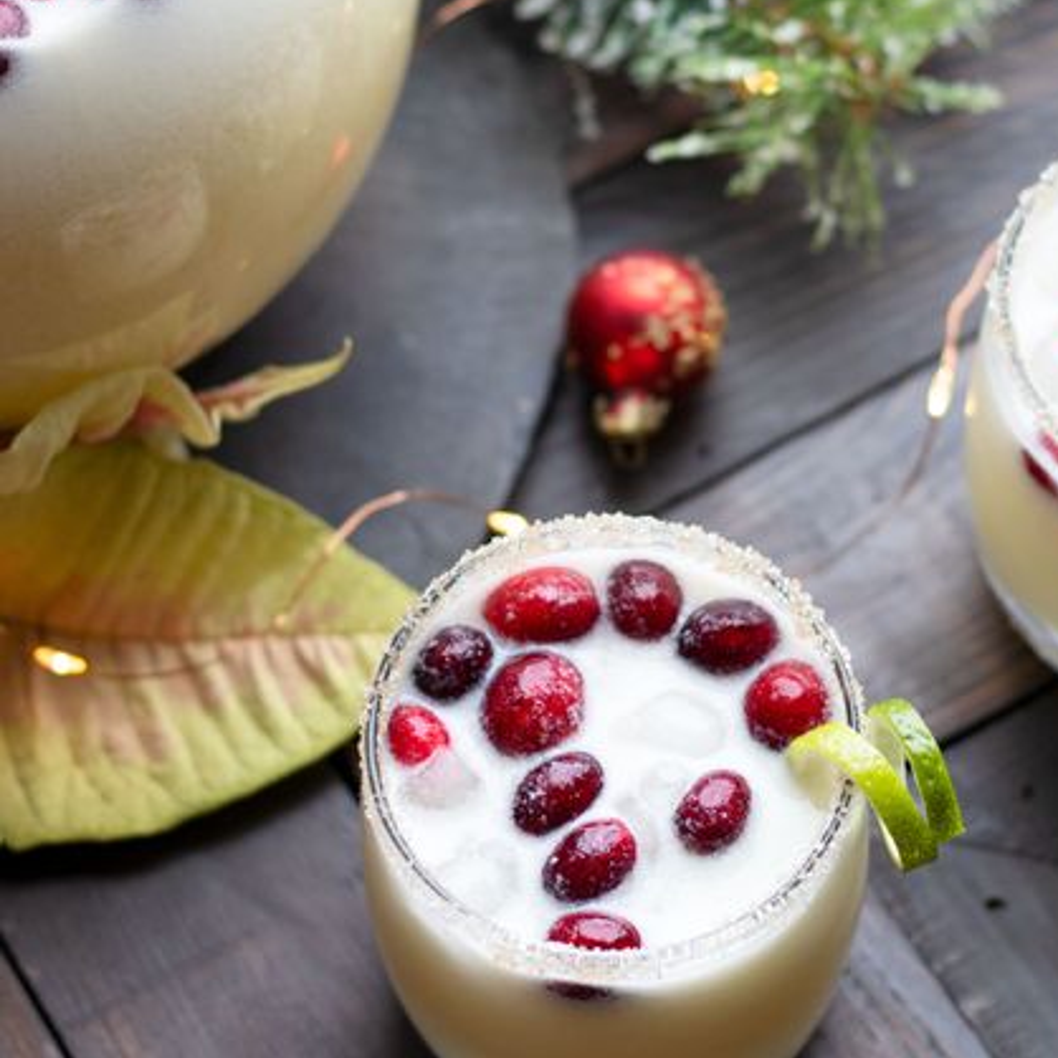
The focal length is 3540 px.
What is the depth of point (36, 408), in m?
0.645
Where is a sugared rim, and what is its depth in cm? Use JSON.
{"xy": [542, 950], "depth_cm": 56.0}
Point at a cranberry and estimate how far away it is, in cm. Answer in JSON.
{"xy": [542, 606], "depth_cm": 60.1}
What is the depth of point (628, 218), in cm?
73.4
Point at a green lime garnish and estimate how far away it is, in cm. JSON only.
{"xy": [892, 778], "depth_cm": 56.0}
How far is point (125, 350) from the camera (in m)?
0.633
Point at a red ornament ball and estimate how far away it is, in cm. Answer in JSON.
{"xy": [644, 337], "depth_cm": 68.4}
